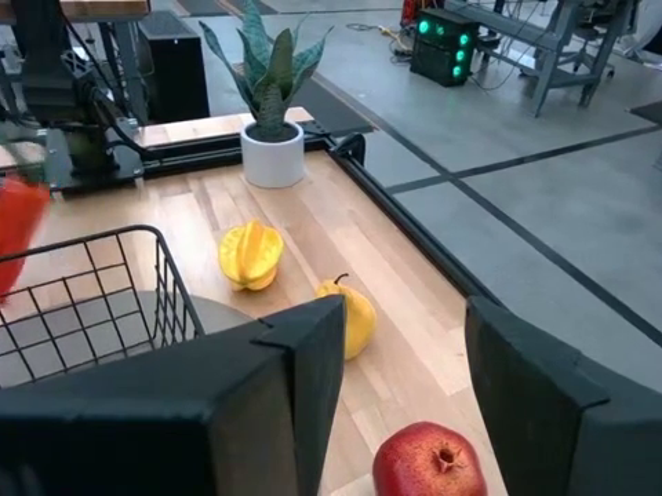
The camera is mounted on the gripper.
**Question:** What's the depth of the spot at 109,194 in this frame? A rough figure will do.
**Answer:** 0.66 m.

**Question:** Is the separation between the spot at 309,261 and the camera under 0.29 m?
**Answer:** No.

**Question:** From this vantage point, how far off is the spot at 357,35? A rough figure will do.
**Answer:** 4.92 m.

